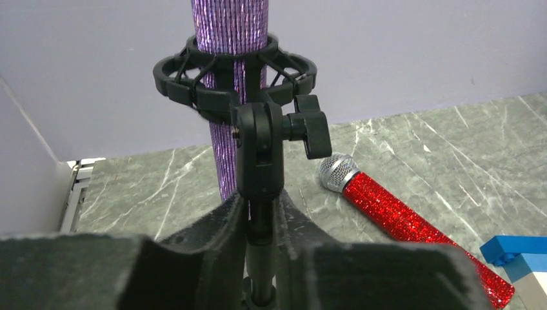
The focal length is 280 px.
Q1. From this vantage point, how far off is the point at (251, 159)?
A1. 11.9 cm

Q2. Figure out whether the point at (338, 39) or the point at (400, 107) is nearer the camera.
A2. the point at (338, 39)

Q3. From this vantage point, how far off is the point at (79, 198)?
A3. 36.6 cm

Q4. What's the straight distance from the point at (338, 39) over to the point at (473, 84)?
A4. 30.1 cm

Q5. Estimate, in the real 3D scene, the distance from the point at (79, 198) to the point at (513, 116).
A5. 72.2 cm

